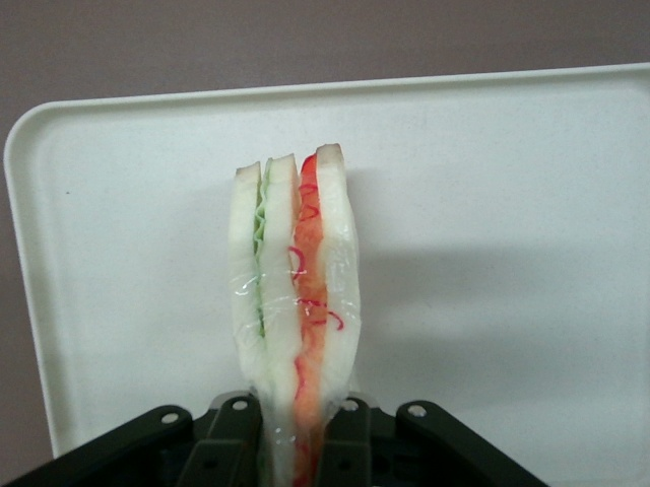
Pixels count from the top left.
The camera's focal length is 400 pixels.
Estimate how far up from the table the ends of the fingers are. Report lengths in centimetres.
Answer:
7.4 cm
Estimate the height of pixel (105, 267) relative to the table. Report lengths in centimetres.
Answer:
0.0 cm
